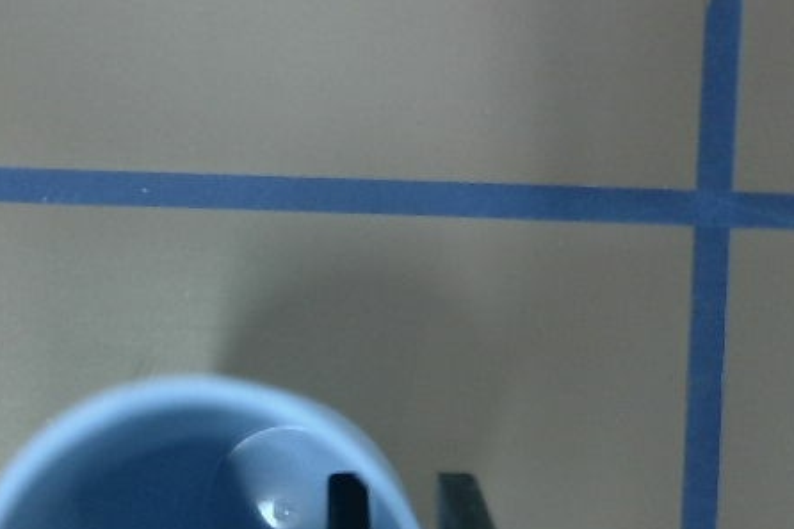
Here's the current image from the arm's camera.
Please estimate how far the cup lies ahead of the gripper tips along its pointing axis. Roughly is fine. Approximately 2 inches
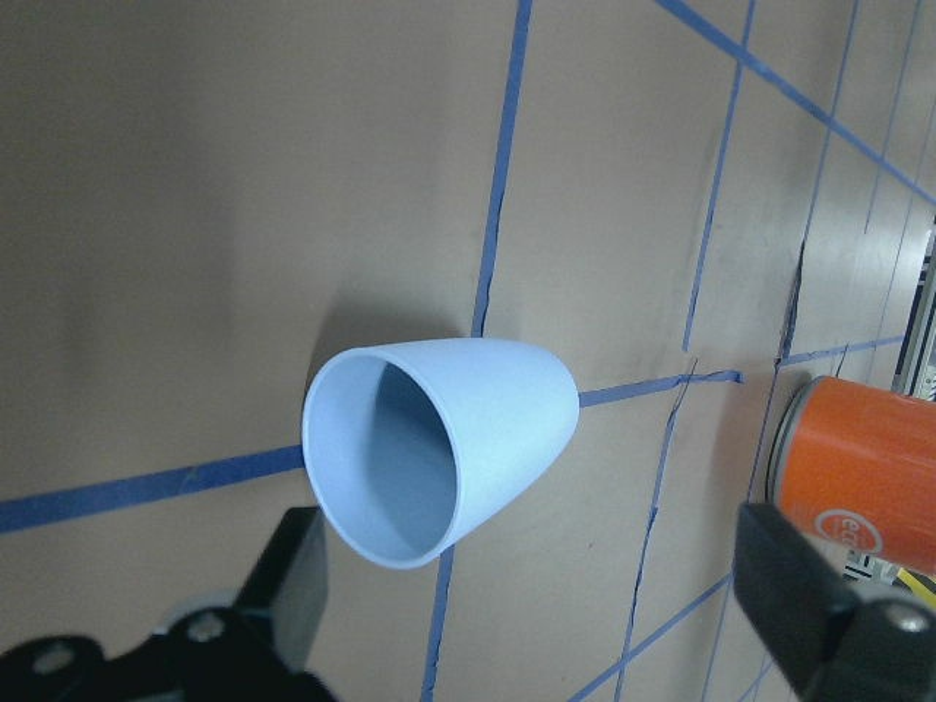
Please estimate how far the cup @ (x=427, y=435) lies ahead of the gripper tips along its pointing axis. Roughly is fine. Approximately 6 inches
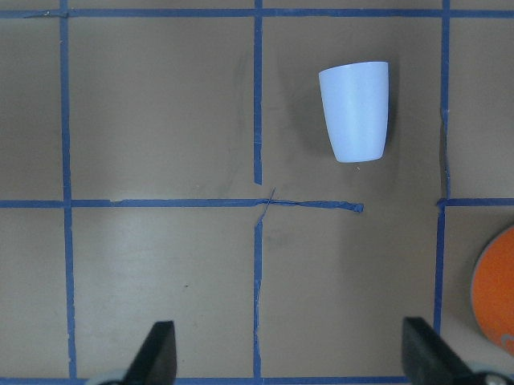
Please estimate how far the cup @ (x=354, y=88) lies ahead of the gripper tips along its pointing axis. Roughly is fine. Approximately 10 inches
